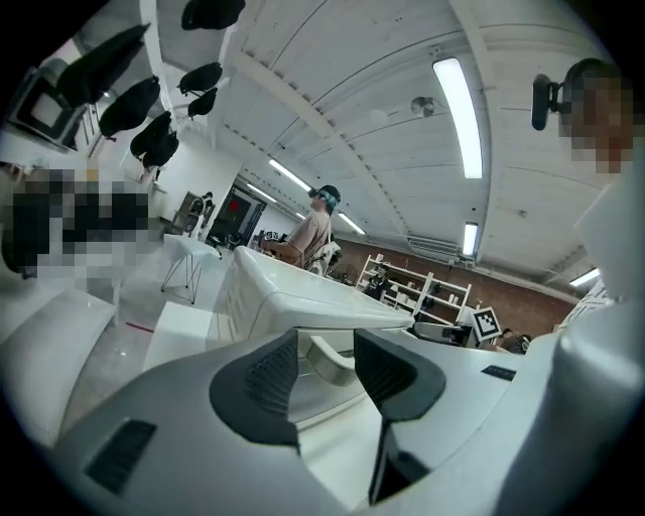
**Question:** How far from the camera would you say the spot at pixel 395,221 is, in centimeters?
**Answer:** The spot at pixel 395,221 sits about 344.6 cm away.

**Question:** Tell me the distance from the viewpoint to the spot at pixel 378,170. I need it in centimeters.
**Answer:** Roughly 229.0 cm.

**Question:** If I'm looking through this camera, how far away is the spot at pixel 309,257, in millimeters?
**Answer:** Somewhere near 1060 mm.

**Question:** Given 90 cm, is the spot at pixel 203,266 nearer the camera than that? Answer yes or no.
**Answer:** No.

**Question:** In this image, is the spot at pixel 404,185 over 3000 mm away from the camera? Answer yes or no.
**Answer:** No.

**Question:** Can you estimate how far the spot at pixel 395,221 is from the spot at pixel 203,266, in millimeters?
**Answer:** They're about 3813 mm apart.

